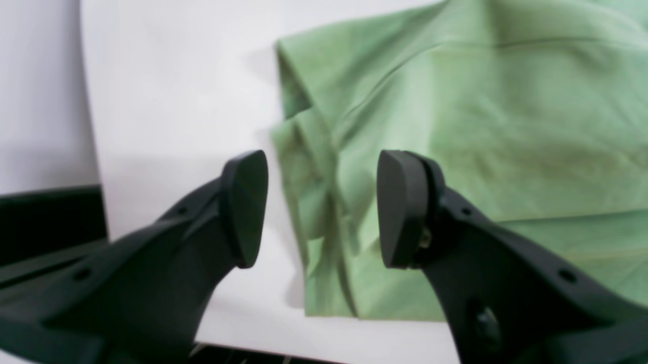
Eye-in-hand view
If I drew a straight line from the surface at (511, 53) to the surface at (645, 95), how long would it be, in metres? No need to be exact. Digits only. 0.08
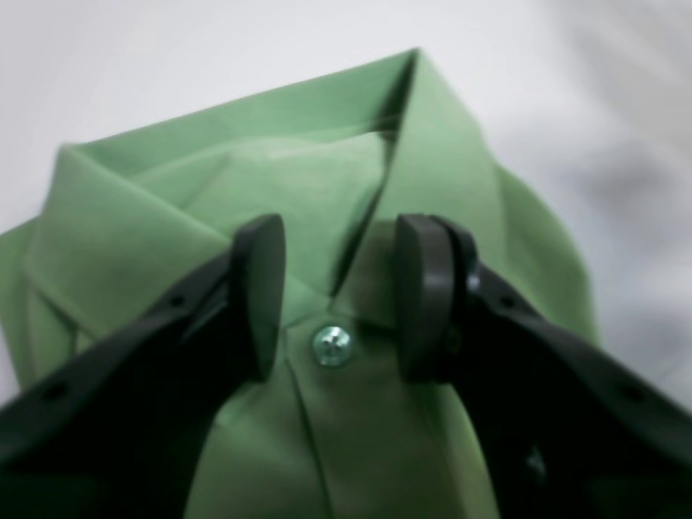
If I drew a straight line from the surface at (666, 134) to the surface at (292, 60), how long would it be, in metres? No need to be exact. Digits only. 0.18
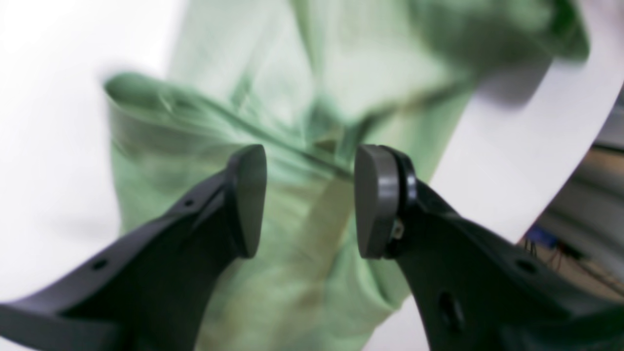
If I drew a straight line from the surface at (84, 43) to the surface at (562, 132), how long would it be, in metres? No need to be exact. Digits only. 0.29
